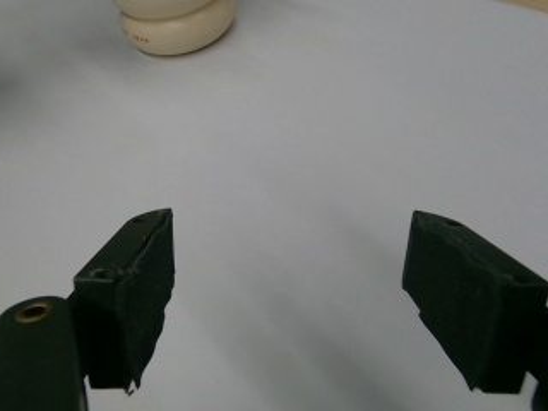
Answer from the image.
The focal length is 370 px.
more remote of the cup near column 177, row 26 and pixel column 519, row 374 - the cup near column 177, row 26
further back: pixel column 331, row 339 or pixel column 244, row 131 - pixel column 244, row 131
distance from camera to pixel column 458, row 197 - 21.0 cm
